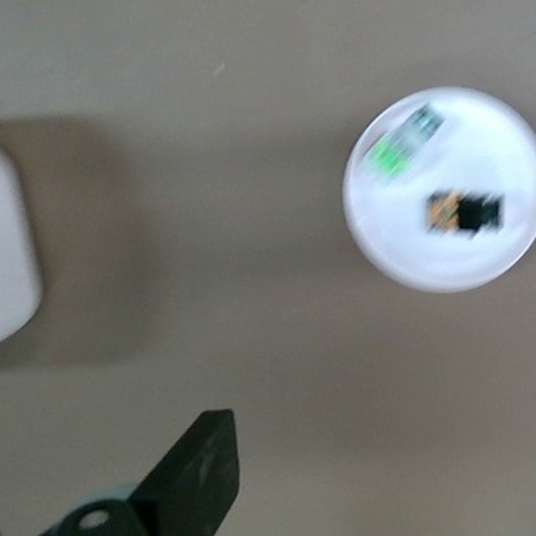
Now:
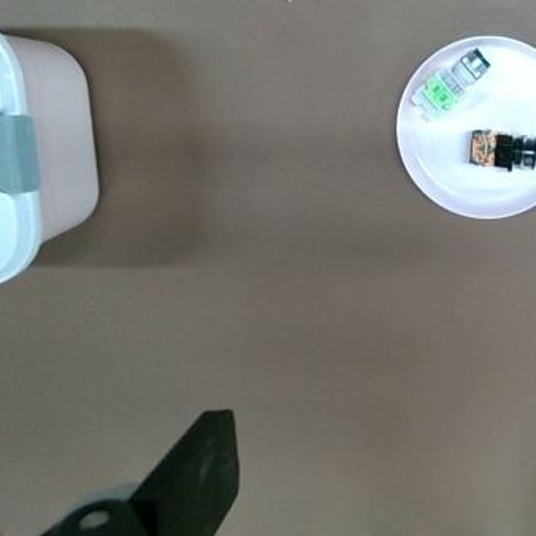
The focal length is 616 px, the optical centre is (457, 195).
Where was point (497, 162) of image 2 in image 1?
[461, 225]
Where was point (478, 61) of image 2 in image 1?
[428, 118]
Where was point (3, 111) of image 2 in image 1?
out of view
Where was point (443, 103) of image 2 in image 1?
[394, 169]
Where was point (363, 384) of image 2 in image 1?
[343, 472]
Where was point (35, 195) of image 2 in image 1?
out of view
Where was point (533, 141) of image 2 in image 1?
[498, 199]
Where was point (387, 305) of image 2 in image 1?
[359, 386]
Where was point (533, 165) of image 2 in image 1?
[502, 224]
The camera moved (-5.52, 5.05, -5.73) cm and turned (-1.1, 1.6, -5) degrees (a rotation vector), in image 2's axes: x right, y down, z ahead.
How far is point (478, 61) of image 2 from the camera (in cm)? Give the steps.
In image 1: (428, 118)
Lens distortion: small
Without the rotation = (428, 118) rotated by (1.1, -1.6, 5) degrees = (418, 103)
Shift in x = 418 - 478 = -60 px
Pixels from centre = 418 - 457 = -39 px
Depth = (focal length * move right - pixels from centre * move ahead) / shift = (616 * (-5.52) - (-39) * (-5.73)) / (-60) = (-3400.32 - 223.47) / (-60) = -3623.79 / (-60) = 60.4 cm
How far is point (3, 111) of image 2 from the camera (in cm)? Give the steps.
In image 1: out of view, so can't triangulate
Depth by eye ≈ 49.7 cm
